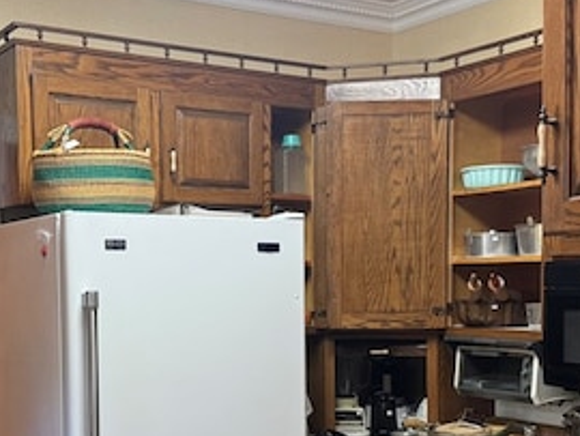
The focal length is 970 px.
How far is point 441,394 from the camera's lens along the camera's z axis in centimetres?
359

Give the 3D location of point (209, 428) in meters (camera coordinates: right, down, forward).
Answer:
(-0.24, 0.62, 2.81)

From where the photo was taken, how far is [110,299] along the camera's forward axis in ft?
8.71

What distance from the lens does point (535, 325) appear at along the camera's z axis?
3.33m

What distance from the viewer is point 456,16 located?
4.01 m

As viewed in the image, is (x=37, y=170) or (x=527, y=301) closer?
(x=37, y=170)

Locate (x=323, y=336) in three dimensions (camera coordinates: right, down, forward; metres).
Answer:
(0.12, 0.45, 3.64)

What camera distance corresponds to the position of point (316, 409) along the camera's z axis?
3.62 m

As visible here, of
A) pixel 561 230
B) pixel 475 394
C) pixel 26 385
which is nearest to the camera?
pixel 561 230

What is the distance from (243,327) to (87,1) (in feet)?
4.56

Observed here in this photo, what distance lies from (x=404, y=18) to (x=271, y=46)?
2.10ft

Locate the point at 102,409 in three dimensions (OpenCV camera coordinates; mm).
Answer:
(-517, 525, 2611)

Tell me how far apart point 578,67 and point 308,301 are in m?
1.62

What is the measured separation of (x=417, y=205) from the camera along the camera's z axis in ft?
11.6

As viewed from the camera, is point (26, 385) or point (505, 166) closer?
point (26, 385)

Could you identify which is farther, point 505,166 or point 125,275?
point 505,166

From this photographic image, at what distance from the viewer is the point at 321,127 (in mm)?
3595

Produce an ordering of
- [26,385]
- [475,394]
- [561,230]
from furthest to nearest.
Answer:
[475,394], [26,385], [561,230]

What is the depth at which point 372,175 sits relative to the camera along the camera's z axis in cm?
353

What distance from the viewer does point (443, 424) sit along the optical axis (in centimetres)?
353

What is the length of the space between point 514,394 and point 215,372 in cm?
107

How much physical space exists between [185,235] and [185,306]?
0.21 metres

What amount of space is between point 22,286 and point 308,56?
1727mm
